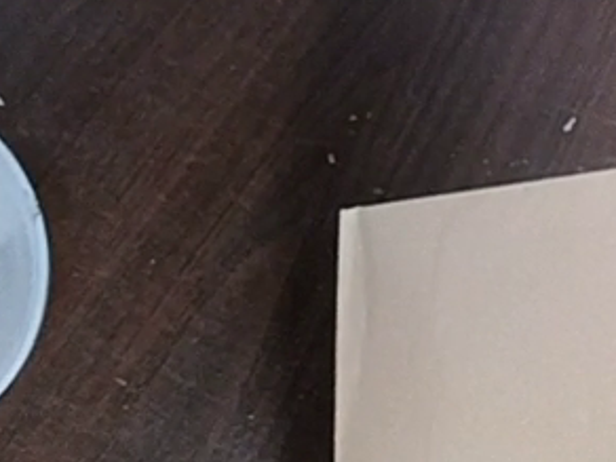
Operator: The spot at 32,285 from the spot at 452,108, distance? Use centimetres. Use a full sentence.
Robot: In the real scene, the spot at 32,285 and the spot at 452,108 are separated by 20.5 centimetres, point to point.
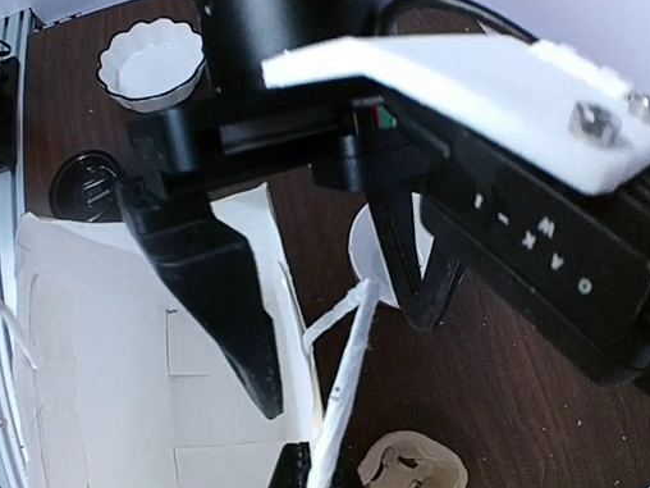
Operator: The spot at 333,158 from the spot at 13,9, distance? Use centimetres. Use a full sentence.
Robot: In the real scene, the spot at 333,158 and the spot at 13,9 are separated by 74.9 centimetres, point to point.
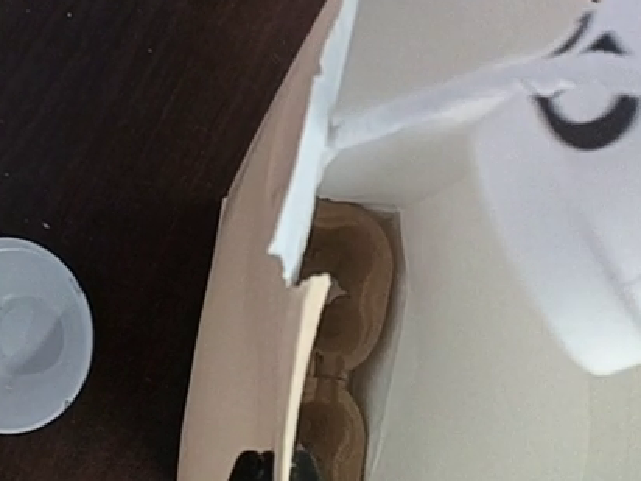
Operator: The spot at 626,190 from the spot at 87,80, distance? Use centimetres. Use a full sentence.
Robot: In the real scene, the spot at 626,190 and the spot at 87,80 are separated by 39.1 centimetres, point to point.
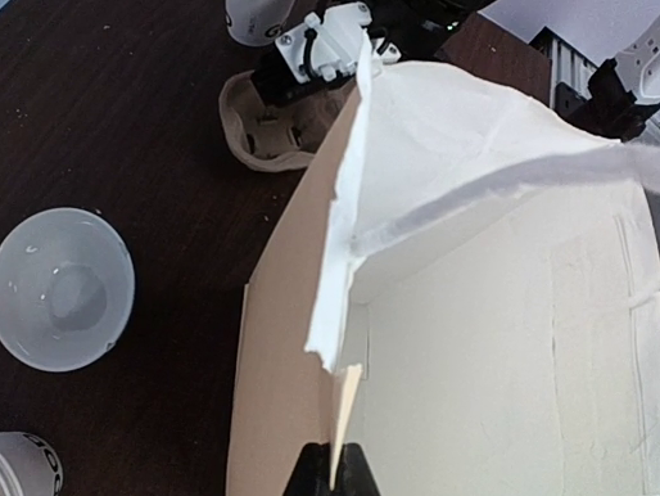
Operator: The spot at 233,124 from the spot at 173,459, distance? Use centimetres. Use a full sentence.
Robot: In the real scene, the spot at 233,124 and the spot at 173,459 are separated by 28.2 centimetres, point to point.
